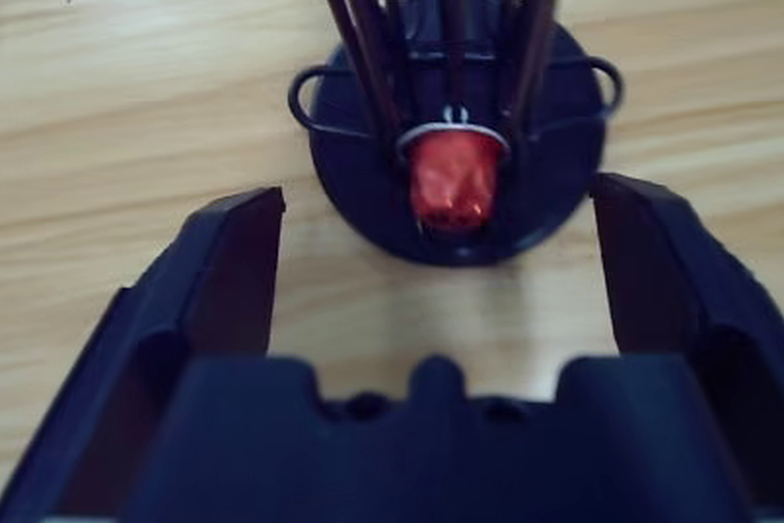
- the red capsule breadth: 1.2 inches
